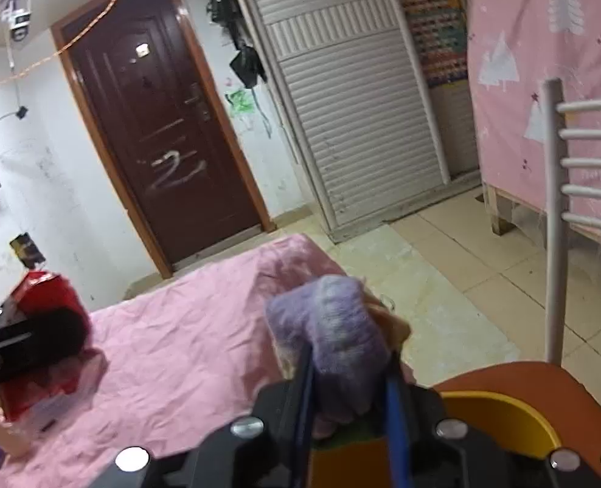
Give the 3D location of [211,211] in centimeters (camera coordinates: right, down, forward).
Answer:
(-61.6, -23.1, 255.4)

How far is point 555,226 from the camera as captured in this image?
1.339ft

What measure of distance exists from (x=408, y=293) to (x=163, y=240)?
1.81 m

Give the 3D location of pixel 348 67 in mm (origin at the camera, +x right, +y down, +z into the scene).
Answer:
(220, -894, 1729)

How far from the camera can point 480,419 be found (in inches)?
11.02

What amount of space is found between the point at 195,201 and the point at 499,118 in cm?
195.7

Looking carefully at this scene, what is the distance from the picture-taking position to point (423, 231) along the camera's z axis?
1.85 metres

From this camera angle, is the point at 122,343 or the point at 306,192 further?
the point at 306,192

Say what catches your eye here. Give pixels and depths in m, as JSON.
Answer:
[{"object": "smooth yellow bin", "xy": [499, 422], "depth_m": 0.269}, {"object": "fuzzy purple wad", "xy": [333, 338], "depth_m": 0.104}]

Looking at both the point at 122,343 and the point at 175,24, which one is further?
the point at 175,24

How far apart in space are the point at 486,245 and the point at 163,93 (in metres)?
2.12

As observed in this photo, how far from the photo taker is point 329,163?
190.2 centimetres

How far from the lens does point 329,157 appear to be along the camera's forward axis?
1.89m

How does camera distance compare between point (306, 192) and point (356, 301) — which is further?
point (306, 192)

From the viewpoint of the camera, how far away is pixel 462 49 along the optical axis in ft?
5.90

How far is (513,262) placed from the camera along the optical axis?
4.476 feet

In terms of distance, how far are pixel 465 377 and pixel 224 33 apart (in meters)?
2.32

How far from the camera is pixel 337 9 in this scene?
160.9cm
